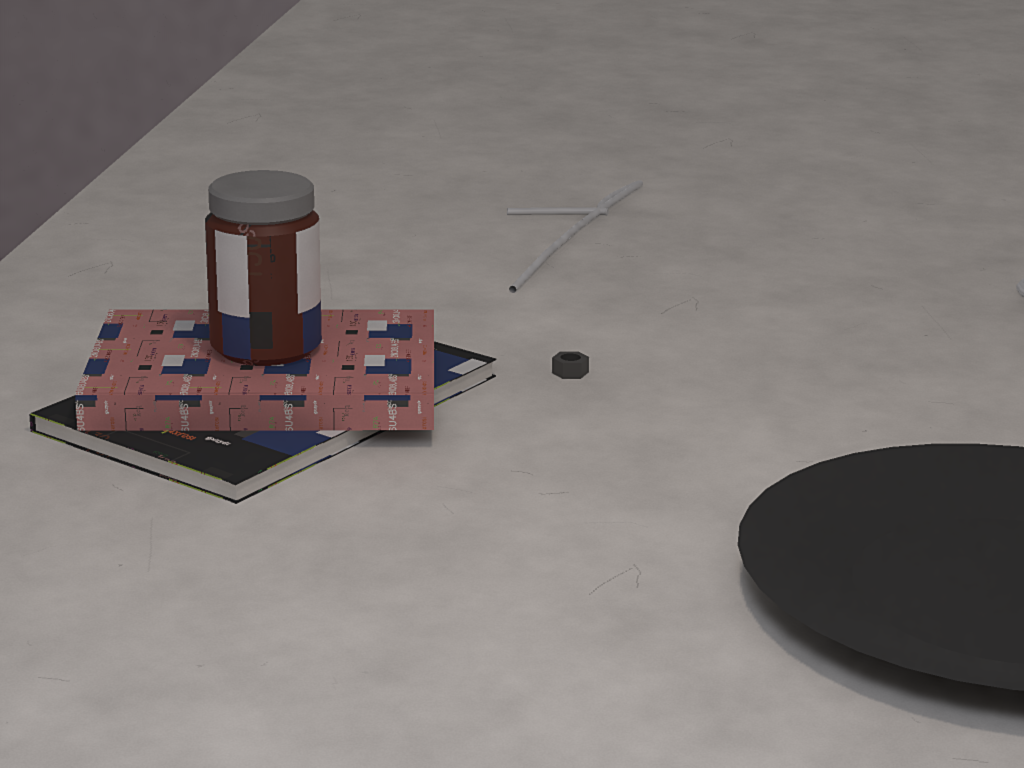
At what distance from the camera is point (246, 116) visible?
72.42 inches

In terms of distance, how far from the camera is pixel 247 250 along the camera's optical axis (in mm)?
1188

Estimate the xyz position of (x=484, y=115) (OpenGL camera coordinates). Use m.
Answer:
(-0.023, 0.227, -1.852)

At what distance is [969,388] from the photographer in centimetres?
129.1

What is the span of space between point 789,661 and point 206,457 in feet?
1.129

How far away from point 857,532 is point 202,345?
393 millimetres

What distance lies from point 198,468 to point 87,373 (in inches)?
4.20

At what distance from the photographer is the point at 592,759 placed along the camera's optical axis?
0.904 meters

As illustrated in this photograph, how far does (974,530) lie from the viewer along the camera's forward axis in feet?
3.617

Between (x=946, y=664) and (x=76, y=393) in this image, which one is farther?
(x=76, y=393)

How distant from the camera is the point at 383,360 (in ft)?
4.033

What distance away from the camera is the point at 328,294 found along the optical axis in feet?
4.691

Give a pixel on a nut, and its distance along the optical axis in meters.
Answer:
[570,365], 1.293 meters

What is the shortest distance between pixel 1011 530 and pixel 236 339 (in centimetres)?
42.9

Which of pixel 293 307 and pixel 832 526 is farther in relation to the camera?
pixel 293 307

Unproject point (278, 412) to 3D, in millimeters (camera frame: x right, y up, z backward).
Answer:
(-126, -15, -1187)

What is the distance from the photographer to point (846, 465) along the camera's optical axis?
1.137 m

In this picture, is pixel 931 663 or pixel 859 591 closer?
pixel 931 663
